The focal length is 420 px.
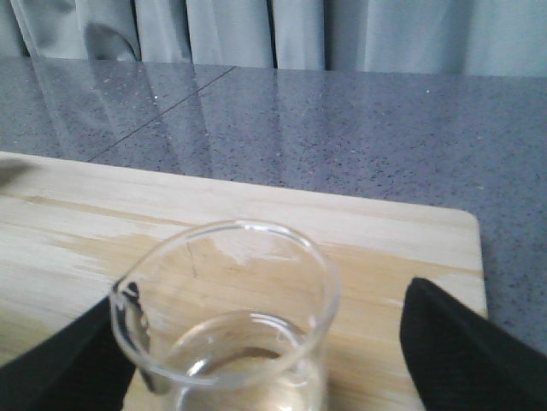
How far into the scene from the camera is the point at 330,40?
52.4 centimetres

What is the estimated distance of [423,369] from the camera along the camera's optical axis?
0.106m

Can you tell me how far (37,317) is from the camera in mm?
170

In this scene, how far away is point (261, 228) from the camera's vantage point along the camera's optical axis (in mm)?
131

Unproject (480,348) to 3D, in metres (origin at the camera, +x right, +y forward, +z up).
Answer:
(0.039, 0.081, -0.029)

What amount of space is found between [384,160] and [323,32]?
26.8 centimetres

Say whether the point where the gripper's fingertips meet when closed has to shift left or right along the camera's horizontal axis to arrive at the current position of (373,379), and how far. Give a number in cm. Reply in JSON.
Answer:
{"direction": "right", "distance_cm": 3.0}

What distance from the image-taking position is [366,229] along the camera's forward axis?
206 mm

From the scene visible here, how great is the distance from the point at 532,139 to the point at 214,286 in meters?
0.300

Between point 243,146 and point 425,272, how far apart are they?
20.5cm

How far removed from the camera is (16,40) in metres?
0.682

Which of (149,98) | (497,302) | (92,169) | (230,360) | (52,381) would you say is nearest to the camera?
(52,381)

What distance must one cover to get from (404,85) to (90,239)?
1.209 ft

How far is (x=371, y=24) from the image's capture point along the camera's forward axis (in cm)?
48.0

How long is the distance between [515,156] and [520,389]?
277 millimetres

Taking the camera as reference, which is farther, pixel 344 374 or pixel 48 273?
pixel 48 273

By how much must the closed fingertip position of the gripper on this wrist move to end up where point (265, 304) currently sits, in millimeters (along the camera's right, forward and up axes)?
(-5, 32, -7)

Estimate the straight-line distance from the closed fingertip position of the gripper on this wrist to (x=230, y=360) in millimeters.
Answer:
32

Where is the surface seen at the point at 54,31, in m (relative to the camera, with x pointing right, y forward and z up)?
(-0.344, 0.653, 0.255)

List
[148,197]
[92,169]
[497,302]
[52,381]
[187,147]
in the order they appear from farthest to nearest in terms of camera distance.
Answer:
1. [187,147]
2. [92,169]
3. [148,197]
4. [497,302]
5. [52,381]

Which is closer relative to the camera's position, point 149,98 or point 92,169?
point 92,169

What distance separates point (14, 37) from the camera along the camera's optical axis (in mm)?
679

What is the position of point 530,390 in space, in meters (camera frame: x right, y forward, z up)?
(0.040, 0.067, -0.031)

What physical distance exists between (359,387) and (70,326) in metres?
0.090

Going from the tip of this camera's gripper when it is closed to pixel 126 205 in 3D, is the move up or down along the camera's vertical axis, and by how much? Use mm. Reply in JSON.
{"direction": "up", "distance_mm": 27}

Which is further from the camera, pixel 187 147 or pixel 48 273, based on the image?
pixel 187 147

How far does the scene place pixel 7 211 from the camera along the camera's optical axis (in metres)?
0.244
